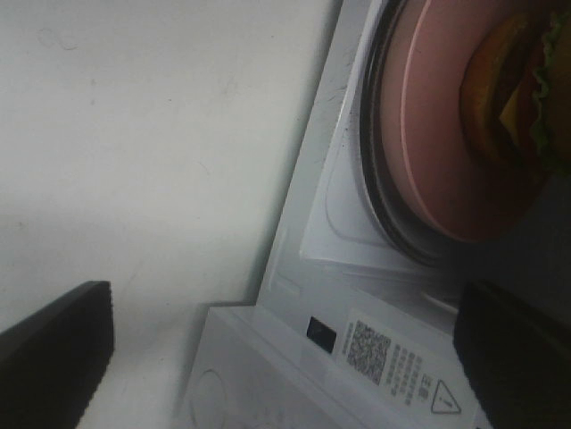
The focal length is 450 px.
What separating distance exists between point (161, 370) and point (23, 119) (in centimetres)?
17.3

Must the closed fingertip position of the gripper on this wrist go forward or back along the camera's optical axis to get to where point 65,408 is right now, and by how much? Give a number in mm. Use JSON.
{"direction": "back", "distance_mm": 25}

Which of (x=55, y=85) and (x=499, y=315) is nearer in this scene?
(x=499, y=315)

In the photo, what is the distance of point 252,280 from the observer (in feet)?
1.035

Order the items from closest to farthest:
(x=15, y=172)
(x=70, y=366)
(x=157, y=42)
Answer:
(x=70, y=366), (x=15, y=172), (x=157, y=42)

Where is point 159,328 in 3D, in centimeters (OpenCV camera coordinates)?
(-8.0, 8.4, 28.4)

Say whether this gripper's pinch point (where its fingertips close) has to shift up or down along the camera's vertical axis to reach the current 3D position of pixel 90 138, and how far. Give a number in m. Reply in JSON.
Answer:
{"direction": "up", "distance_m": 0.063}

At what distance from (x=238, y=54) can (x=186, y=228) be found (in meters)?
0.114

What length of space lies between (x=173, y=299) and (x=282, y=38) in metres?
0.183

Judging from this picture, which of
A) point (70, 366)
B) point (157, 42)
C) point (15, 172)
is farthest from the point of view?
point (157, 42)

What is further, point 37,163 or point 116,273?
point 116,273

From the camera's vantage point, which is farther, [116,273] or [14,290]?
[116,273]

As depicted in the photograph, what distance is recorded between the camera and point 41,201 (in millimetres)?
232

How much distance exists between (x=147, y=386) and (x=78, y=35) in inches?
8.35

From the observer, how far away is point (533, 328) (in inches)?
3.57

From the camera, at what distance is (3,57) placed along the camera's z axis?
211mm

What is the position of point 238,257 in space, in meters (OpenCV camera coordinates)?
(-0.032, 0.042, 0.307)

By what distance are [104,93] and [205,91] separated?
0.058m

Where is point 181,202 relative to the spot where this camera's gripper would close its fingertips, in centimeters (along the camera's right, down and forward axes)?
(-6.4, -2.8, 15.5)

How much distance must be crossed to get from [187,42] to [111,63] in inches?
1.79

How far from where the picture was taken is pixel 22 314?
237 millimetres

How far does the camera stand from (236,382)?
0.252 metres

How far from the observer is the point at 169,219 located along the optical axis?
273 mm

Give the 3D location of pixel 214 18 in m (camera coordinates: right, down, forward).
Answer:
(-0.042, -0.105, 0.265)

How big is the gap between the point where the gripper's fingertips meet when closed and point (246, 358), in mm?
144

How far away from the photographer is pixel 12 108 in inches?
8.55

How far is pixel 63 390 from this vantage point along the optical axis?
0.095 metres
